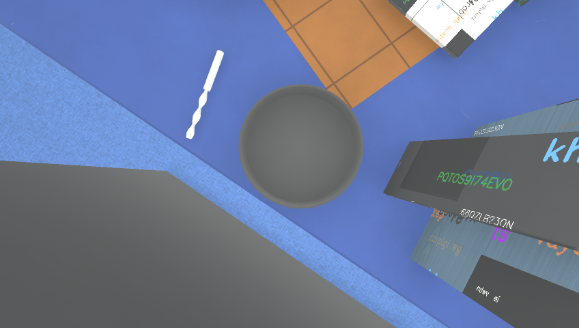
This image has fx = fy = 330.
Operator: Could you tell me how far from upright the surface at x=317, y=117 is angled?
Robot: 90 deg
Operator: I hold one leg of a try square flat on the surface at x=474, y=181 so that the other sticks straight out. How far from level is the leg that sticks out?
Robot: 10 deg
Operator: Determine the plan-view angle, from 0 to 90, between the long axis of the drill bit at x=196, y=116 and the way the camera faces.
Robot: 21 deg
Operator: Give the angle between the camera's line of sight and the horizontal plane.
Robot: 87 deg
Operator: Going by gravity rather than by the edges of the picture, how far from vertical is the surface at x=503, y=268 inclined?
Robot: 0 deg
